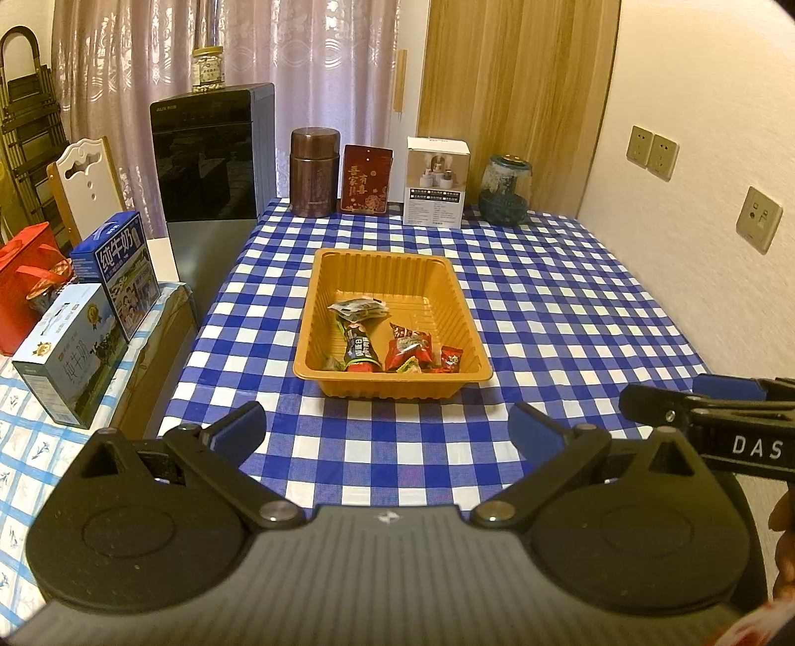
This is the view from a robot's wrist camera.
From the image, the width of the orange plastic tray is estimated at 21.4 cm.
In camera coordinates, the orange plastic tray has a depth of 60.7 cm.
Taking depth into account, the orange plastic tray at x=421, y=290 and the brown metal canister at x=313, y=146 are 40.4 cm apart.
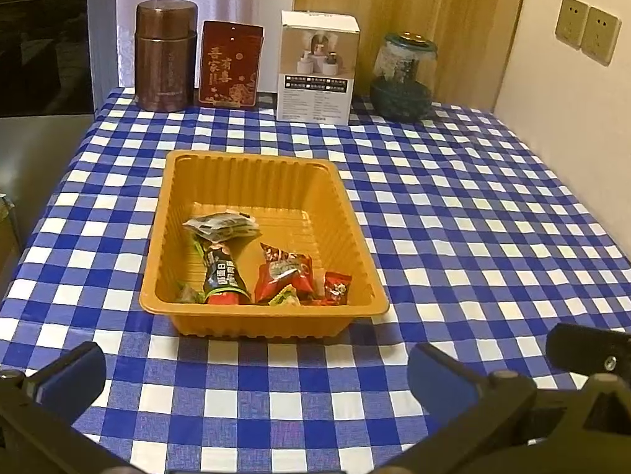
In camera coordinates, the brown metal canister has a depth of 72.5 cm.
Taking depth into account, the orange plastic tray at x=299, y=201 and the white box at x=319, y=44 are 31.1 cm apart.
